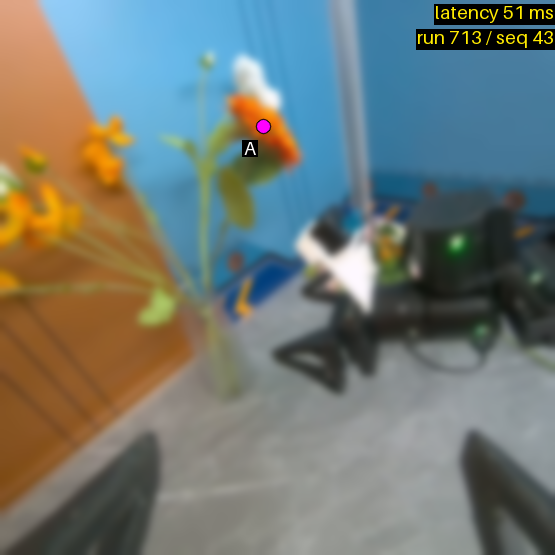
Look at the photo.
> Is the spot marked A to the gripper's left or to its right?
Left.
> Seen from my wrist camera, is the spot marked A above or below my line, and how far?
Up by 0.066 m.
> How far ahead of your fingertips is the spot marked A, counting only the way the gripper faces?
0.333 m.
